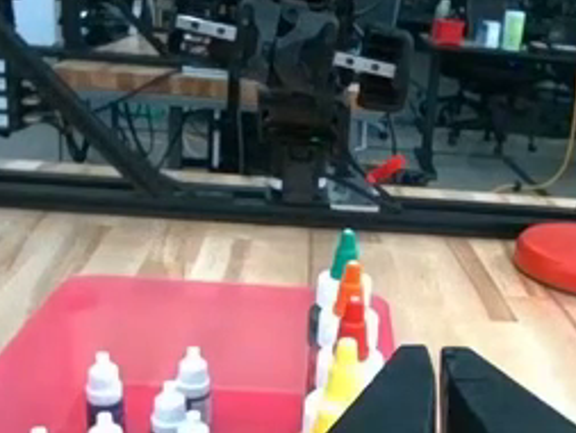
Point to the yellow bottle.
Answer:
(340,384)

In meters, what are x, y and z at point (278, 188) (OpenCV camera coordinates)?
(-0.007, -0.030, 0.806)

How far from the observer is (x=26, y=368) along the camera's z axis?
14.94 inches

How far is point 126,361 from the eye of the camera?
0.45 metres

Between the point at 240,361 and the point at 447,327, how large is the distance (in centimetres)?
18.7

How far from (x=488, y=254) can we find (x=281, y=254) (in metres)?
0.21

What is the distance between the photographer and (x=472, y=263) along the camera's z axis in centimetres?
70.1

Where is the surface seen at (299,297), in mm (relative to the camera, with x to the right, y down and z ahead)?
(8, 48, 442)

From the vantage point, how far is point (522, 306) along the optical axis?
602 millimetres

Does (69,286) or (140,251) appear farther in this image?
(140,251)

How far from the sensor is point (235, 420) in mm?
416

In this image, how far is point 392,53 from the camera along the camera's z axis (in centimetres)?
59.8

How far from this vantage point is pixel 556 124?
3.95 metres

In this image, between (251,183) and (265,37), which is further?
(251,183)

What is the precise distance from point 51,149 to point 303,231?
38.9 centimetres

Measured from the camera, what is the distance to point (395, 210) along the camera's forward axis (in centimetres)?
79.3

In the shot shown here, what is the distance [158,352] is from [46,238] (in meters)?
0.29
